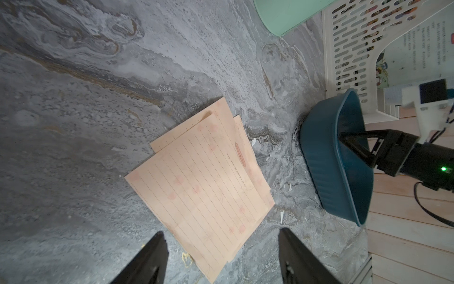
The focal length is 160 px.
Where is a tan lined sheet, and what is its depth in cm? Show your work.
Location: (193, 184)
Edge pixels: (169, 229), (243, 168)
Span in pixels = sqrt((243 - 169)^2 + (229 - 168)^2) = 96 px
Actual span: about 10.8 cm
Distance = focal length * actual span / span in pixels = 160 * 10.8 / 96 = 18.0 cm
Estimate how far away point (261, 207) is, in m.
0.229
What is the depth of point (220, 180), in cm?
19.1
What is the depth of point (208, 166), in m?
0.181
